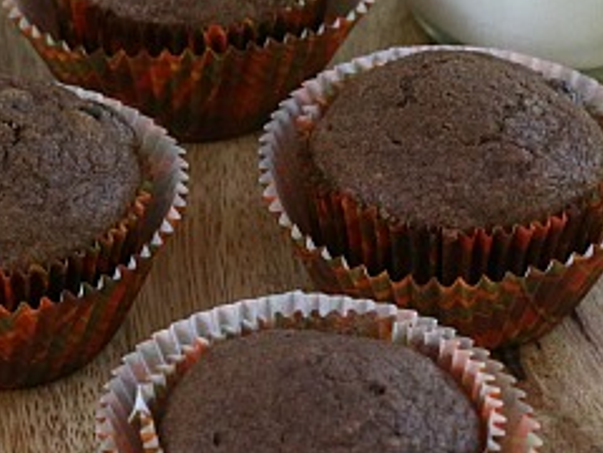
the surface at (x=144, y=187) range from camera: 63 cm
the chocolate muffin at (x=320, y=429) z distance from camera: 56 cm
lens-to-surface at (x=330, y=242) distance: 64 cm
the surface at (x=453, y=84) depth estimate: 64 cm
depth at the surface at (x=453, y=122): 63 cm
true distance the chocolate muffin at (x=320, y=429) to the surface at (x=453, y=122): 9 cm
